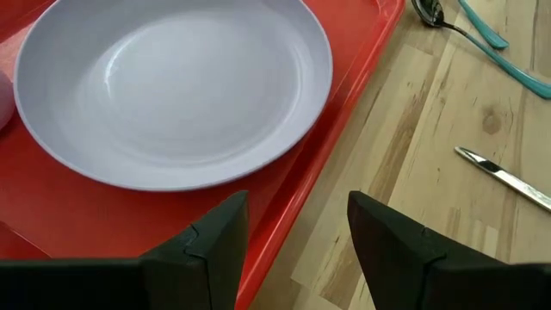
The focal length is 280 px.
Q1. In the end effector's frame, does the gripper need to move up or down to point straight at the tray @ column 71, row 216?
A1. down

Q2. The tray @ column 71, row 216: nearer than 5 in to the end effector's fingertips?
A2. nope

